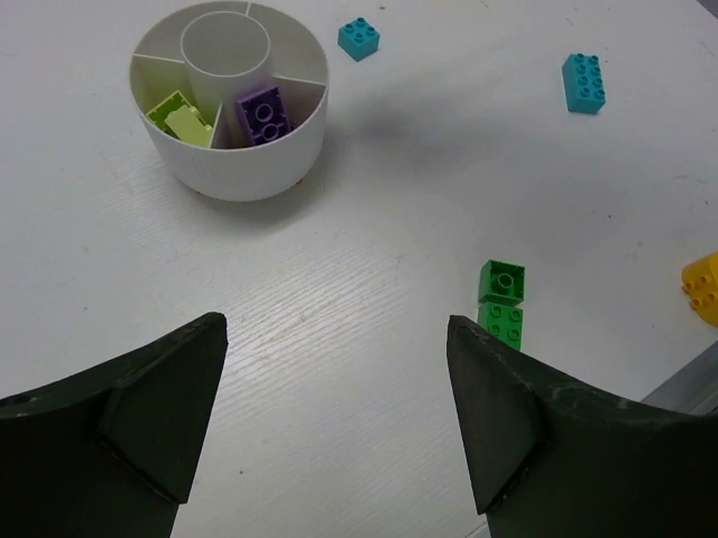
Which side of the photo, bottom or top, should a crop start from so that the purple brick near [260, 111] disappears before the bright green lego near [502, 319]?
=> top
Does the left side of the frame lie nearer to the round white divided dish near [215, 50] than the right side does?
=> yes
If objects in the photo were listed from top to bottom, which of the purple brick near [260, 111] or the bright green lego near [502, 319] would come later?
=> the bright green lego
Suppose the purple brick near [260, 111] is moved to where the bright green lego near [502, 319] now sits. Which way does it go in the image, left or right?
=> right
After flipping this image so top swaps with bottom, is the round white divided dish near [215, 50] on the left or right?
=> left
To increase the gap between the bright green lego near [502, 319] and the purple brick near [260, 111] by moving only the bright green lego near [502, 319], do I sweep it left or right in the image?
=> right
